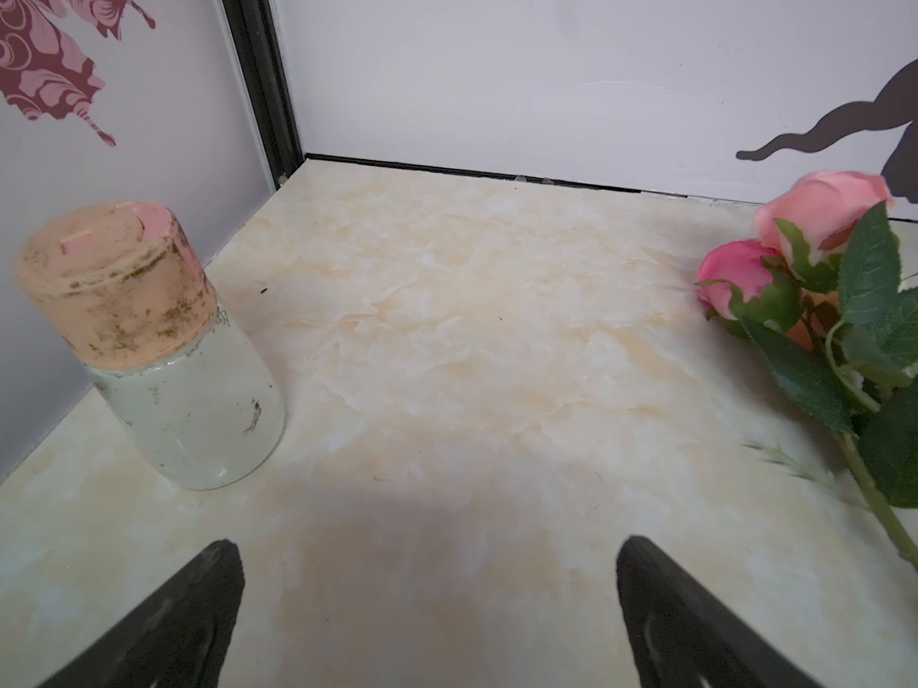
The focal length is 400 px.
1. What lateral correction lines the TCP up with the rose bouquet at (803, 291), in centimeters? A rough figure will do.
21 right
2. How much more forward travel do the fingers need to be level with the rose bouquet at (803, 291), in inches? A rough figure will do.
6
